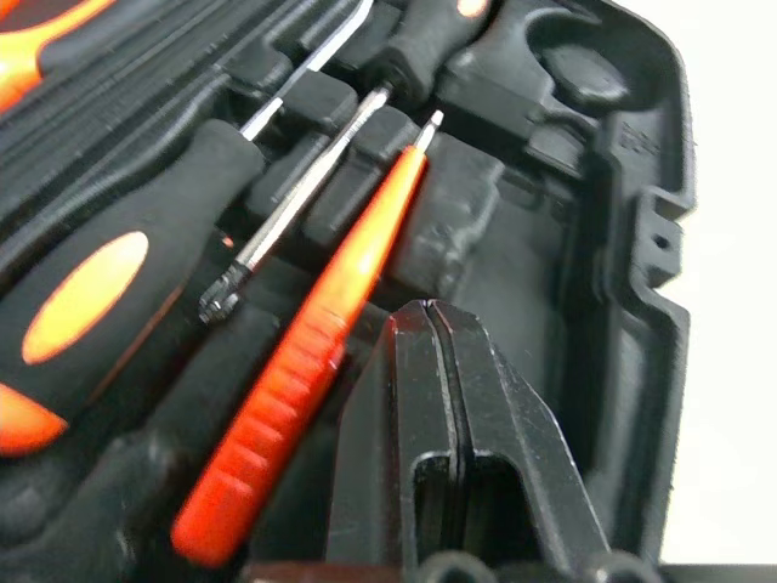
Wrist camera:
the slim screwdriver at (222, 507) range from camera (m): 0.081
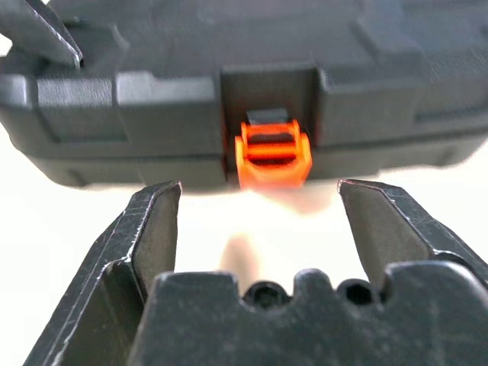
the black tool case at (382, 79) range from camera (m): 0.116
